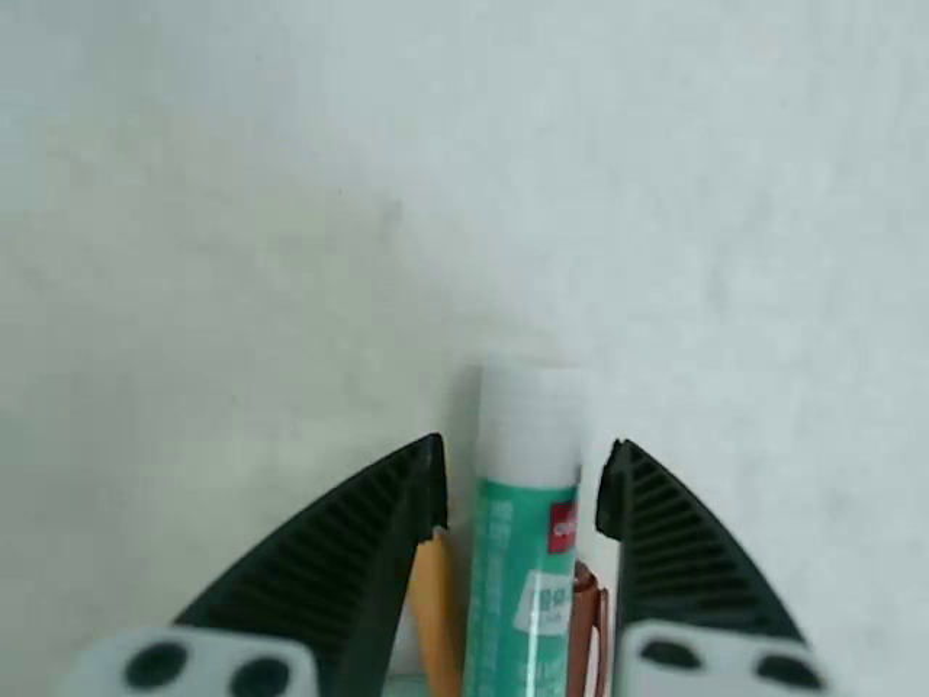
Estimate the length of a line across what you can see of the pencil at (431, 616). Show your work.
Real size ≈ 1.1 cm
Edges: (414, 619), (460, 613)
Apparent size = √((460 - 414)² + (619 - 613)²) = 46 px
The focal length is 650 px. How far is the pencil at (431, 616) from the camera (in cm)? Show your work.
Distance from the camera = focal length · real size / apparent size = 650 · 1.1 / 46 = 15.5 cm
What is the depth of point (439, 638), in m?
0.15
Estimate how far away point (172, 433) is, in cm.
15.7
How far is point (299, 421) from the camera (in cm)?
15.7
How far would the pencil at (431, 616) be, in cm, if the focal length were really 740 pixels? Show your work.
Distance from the camera = focal length · real size / apparent size = 740 · 1.1 / 46 = 17.7 cm
